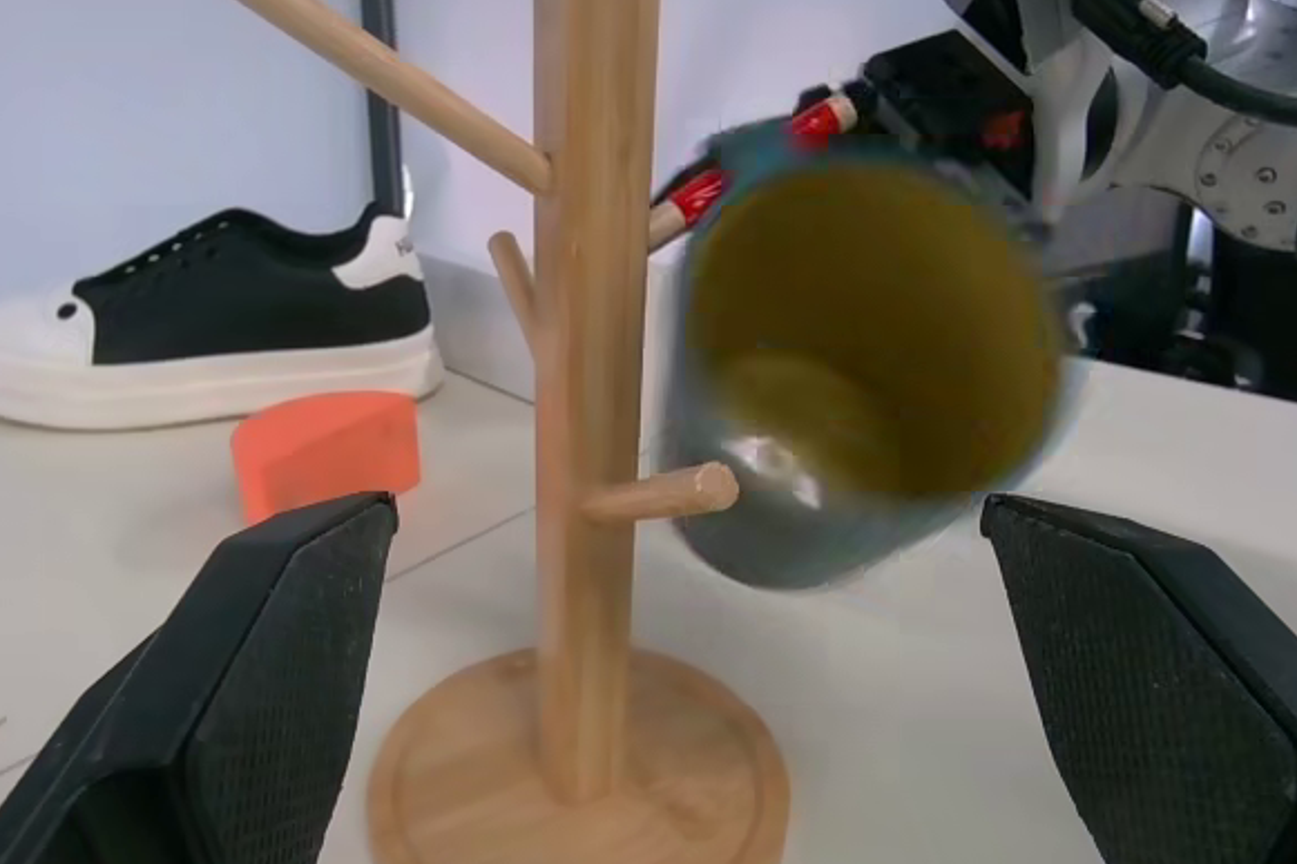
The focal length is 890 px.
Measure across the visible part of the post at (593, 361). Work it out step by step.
True span ≈ 2.3 cm
Edge pixels: (536, 361), (641, 361)
Span in pixels = 641 - 536 = 105 px
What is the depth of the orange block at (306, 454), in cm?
43.3
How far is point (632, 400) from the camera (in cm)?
20.2
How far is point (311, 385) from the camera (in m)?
0.521
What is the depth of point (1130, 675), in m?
0.074
